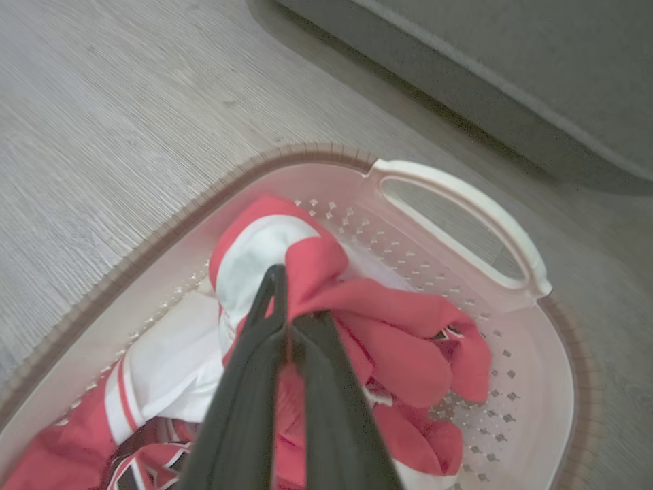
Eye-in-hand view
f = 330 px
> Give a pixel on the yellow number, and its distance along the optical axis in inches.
Can't see any yellow number
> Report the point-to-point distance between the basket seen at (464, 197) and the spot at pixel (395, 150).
Approximately 9.1 inches
